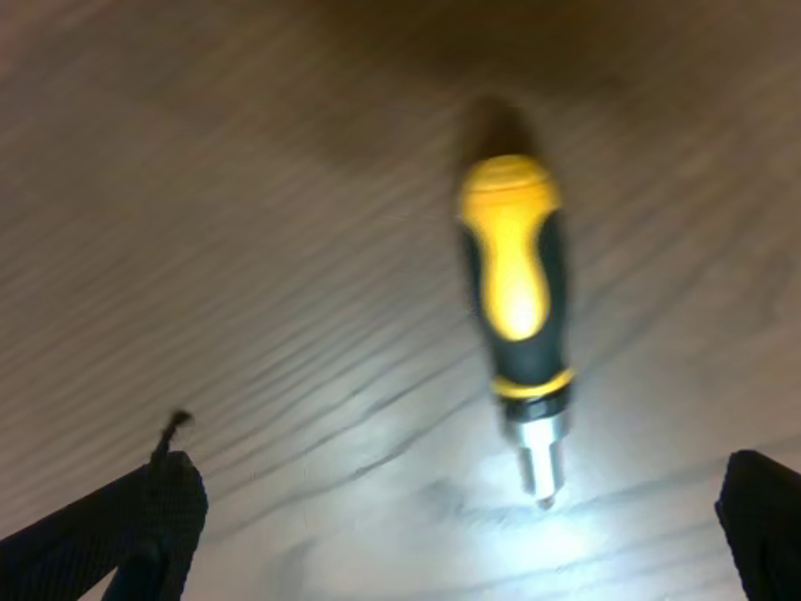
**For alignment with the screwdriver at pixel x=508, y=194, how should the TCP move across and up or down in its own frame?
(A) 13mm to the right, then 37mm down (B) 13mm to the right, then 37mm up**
B

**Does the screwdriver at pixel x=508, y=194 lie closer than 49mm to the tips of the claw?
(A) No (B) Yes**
A

